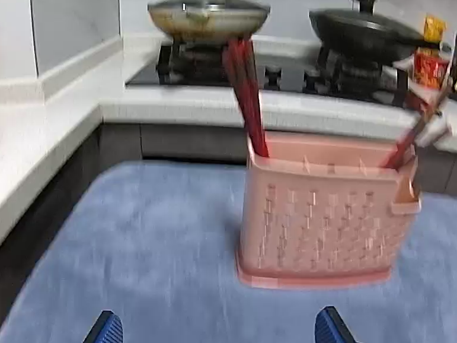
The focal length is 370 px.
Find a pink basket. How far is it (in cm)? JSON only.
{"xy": [328, 219], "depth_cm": 33.2}
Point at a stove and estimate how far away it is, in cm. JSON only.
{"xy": [184, 66], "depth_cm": 86.2}
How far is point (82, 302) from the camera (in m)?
0.347
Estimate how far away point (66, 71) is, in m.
0.754
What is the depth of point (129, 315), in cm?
33.9
